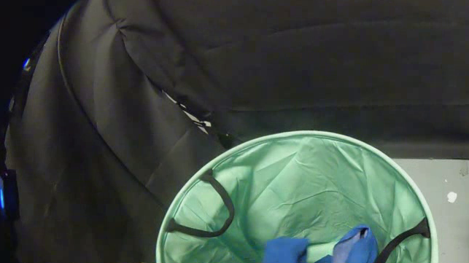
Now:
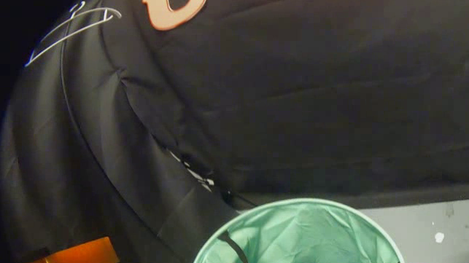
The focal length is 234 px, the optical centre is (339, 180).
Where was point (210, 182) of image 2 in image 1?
[207, 124]
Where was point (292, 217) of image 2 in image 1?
[292, 154]
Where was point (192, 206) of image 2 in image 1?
[185, 151]
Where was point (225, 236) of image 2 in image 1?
[208, 176]
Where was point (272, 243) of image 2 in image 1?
[266, 188]
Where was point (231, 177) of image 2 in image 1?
[230, 118]
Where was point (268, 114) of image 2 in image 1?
[274, 49]
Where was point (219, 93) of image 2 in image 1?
[222, 30]
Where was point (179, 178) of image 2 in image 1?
[173, 122]
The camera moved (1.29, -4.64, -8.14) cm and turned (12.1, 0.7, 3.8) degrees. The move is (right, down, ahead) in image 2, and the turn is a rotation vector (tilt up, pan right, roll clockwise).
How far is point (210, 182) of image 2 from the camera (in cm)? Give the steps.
In image 1: (207, 124)
Lens distortion: too large to triangulate
Depth by eye ≈ 93.9 cm
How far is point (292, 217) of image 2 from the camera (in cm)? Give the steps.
In image 1: (292, 154)
Lens distortion: too large to triangulate
Depth by eye ≈ 47.3 cm
